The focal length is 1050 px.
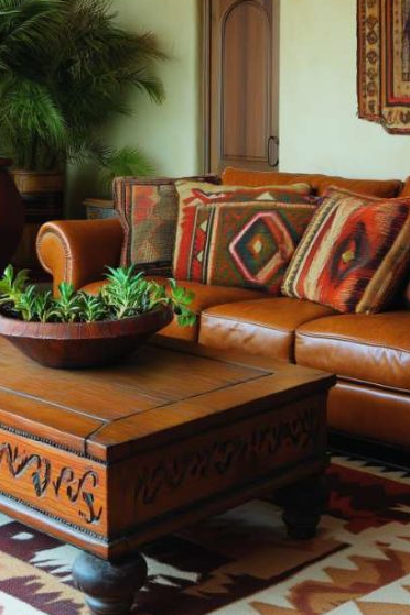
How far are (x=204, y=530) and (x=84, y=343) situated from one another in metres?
0.61

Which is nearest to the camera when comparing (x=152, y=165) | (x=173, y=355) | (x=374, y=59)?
(x=173, y=355)

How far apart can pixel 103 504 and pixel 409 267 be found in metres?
1.87

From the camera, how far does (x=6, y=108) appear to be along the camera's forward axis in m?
5.54

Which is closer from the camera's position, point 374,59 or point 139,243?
point 139,243

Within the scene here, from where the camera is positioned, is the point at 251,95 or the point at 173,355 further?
the point at 251,95

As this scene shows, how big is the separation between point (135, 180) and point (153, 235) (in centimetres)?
27

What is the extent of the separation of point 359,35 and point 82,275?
2.08 metres

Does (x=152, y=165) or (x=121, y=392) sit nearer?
(x=121, y=392)

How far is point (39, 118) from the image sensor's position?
223 inches

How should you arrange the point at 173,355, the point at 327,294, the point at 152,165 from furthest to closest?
the point at 152,165 > the point at 327,294 > the point at 173,355

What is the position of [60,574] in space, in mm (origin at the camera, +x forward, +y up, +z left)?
(2569, -638, 348)

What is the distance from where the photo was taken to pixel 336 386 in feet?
11.5

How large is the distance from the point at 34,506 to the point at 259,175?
254cm

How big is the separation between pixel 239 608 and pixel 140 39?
4464 millimetres

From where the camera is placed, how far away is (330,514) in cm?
299

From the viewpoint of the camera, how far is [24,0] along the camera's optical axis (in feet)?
17.9

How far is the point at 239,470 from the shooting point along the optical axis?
254cm

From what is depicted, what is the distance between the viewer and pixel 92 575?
7.47 feet

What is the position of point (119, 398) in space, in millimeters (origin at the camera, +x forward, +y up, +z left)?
(2505, -214, 202)

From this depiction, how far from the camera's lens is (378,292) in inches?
145

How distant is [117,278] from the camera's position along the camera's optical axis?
9.10 ft

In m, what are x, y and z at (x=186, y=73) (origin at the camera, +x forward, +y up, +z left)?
(6.10, 1.37, 0.10)
